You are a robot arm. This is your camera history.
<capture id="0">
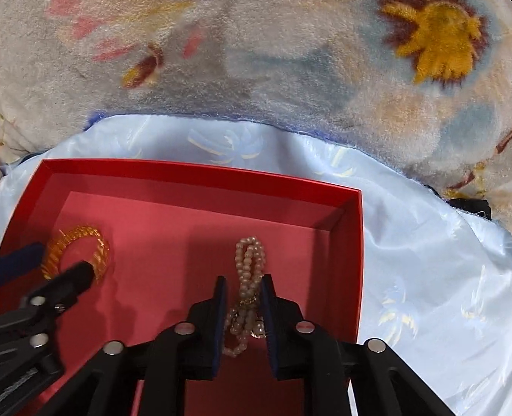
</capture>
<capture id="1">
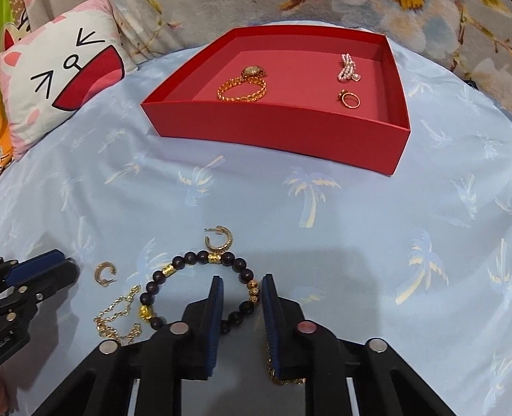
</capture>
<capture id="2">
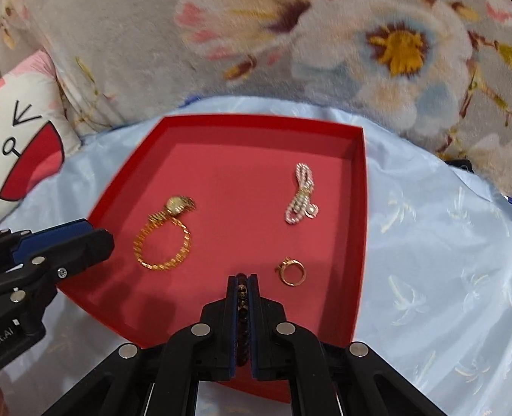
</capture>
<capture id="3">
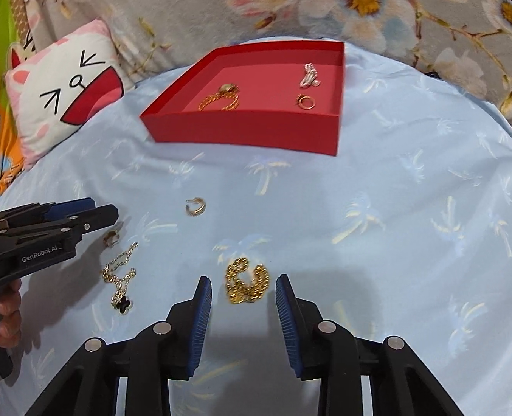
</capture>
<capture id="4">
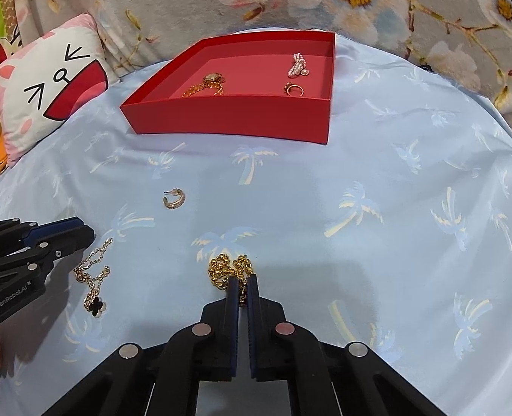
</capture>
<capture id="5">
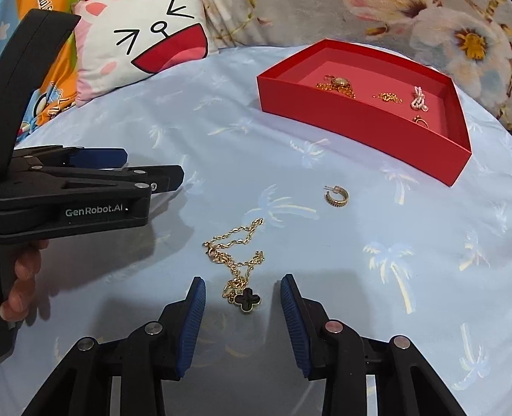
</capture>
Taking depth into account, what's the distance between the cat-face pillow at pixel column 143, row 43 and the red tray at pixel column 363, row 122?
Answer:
About 0.485 m apart.
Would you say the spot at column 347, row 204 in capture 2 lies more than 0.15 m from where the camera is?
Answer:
Yes.
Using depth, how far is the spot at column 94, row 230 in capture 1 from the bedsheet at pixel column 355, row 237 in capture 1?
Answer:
0.201 m
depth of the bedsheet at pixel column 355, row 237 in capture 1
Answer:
Around 0.140 m.
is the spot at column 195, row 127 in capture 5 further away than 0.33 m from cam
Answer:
No.
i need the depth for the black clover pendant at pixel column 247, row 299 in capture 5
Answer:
Roughly 0.119 m from the viewpoint.
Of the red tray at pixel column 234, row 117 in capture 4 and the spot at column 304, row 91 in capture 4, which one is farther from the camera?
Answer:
The farther one is the spot at column 304, row 91 in capture 4.
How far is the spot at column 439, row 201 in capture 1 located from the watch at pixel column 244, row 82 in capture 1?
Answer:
~0.256 m
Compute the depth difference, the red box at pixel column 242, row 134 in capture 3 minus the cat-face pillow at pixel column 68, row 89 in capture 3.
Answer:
Approximately -0.140 m.
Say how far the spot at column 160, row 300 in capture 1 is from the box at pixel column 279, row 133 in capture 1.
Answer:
Around 0.147 m.
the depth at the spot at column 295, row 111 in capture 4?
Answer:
It's about 0.187 m away.
